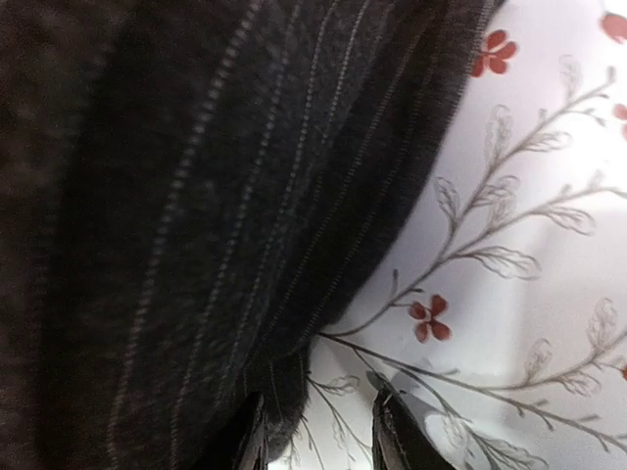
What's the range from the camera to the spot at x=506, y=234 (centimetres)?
7.2 centimetres or so.

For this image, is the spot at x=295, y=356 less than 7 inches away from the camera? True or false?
True.

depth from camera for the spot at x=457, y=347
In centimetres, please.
7.8 centimetres or so.

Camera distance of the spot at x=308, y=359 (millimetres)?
Roughly 118 millimetres from the viewpoint.

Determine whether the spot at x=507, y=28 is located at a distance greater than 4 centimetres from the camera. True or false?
True.

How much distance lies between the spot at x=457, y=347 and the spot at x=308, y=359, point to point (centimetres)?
They're about 5.8 centimetres apart.

